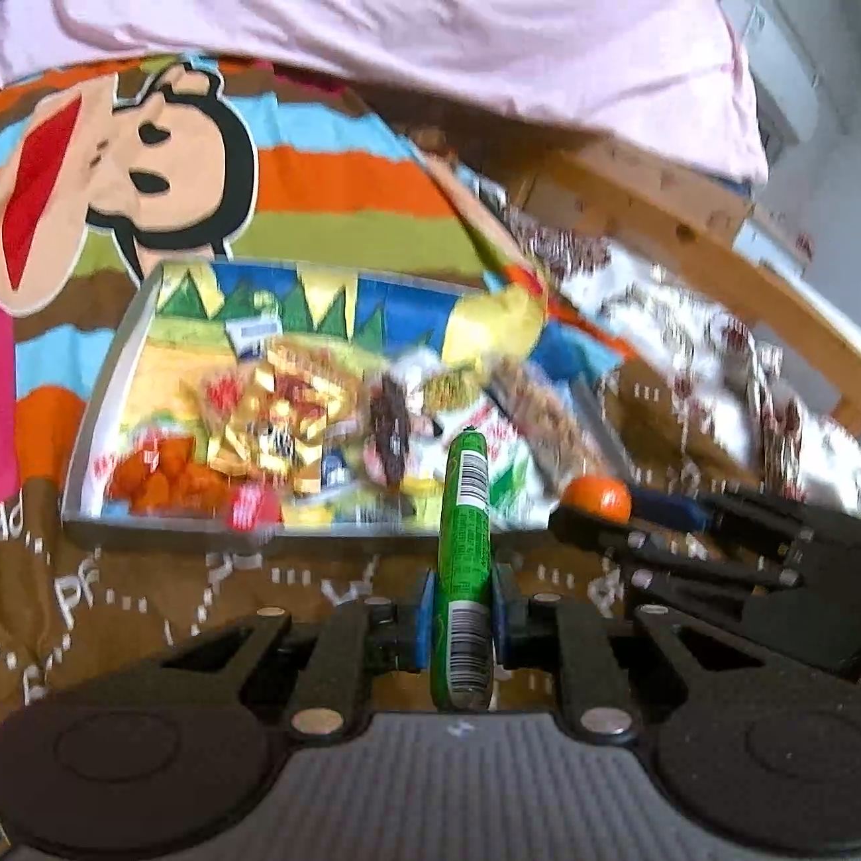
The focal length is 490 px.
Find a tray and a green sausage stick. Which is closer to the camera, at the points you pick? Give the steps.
Tray: pixel (78, 463), depth ≈ 20.1 cm
Green sausage stick: pixel (463, 530), depth ≈ 14.8 cm
Depths: 14.8 < 20.1
Closer: green sausage stick
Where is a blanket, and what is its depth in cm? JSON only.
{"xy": [126, 596], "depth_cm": 18.4}
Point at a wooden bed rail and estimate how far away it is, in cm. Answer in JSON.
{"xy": [756, 279], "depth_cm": 48.1}
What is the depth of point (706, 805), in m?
0.040
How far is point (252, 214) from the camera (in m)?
0.409
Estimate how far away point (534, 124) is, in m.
0.694
